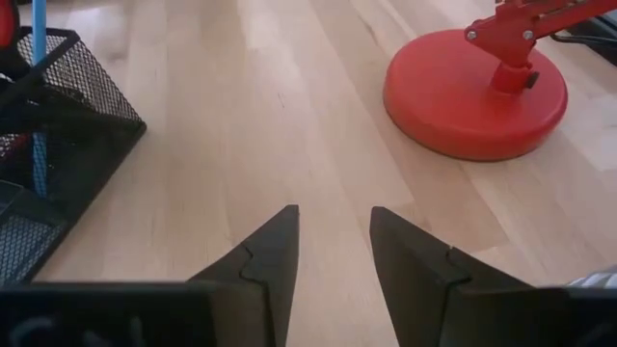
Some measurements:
gap fingertips the organizer at (67, 87): 23.7 centimeters
